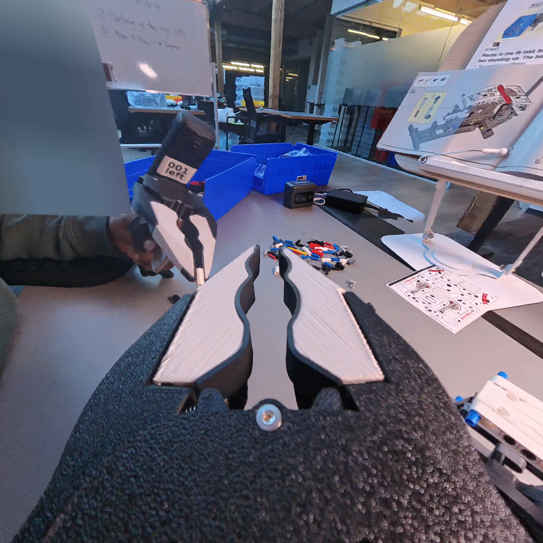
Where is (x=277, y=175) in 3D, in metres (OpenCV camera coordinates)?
(0.018, -0.274, 0.649)

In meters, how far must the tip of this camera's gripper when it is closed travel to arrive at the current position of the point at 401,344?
0.097

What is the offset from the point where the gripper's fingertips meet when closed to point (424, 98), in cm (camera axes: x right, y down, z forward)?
(25.7, -27.8, 23.1)

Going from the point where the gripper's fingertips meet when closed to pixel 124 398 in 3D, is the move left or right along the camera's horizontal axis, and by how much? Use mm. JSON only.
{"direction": "left", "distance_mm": 38}

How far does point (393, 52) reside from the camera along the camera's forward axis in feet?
12.785

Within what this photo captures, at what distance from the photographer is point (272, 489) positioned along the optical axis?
4.2 cm

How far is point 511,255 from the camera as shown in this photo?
1.877 metres

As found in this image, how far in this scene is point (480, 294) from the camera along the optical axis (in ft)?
1.151

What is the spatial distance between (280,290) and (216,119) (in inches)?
99.58

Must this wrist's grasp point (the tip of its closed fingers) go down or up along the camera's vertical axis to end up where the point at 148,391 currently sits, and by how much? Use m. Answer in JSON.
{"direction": "down", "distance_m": 0.046}

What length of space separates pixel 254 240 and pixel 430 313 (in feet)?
1.034

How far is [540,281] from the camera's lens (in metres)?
1.602

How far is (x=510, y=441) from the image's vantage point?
0.422ft

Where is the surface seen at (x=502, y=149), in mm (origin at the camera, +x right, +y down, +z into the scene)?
(303, -160, 299)

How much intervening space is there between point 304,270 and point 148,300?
0.274 meters

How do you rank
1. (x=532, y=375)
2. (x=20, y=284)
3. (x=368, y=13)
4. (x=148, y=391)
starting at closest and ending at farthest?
(x=148, y=391)
(x=532, y=375)
(x=20, y=284)
(x=368, y=13)

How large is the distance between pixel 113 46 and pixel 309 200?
7.497 feet

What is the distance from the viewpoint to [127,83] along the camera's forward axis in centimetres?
187.2

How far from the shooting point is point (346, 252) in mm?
426

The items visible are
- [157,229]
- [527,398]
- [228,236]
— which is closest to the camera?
[527,398]

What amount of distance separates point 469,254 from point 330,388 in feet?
1.780

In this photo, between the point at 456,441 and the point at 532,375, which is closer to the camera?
the point at 456,441

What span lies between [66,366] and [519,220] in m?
3.747

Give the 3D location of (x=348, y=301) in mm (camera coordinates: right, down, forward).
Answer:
(31, 12, 91)

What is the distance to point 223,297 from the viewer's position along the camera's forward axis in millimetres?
93

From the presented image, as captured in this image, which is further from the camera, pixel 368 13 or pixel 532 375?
pixel 368 13

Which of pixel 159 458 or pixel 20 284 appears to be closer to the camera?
pixel 159 458
